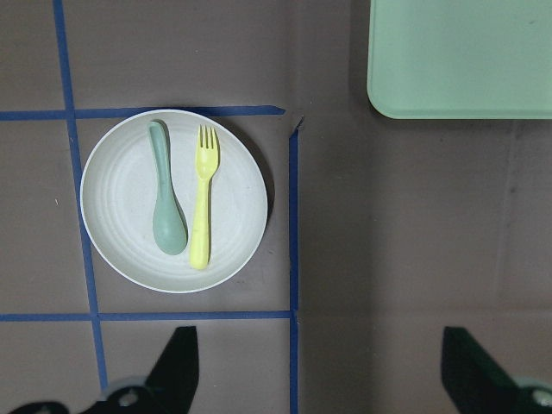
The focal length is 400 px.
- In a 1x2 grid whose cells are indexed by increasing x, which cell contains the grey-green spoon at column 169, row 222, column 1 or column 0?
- column 0
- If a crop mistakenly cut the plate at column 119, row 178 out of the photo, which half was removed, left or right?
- left
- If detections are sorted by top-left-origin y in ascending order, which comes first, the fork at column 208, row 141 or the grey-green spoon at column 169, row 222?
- the fork
